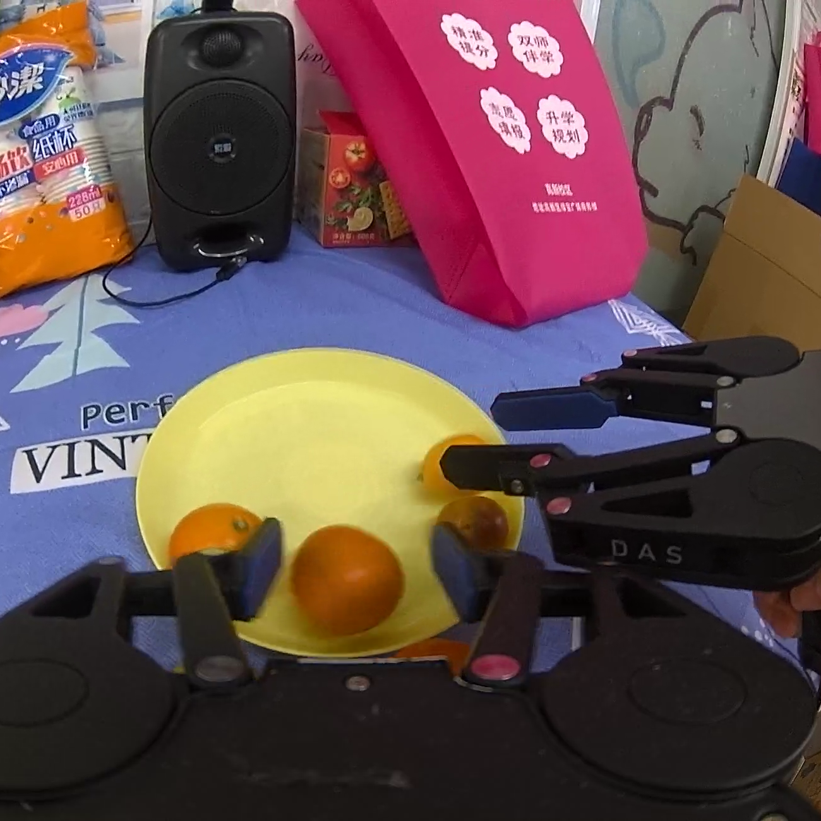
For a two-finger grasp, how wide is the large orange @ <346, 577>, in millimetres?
40 millimeters

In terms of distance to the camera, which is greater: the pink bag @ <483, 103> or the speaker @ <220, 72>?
the pink bag

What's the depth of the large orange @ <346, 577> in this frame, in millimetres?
155 millimeters

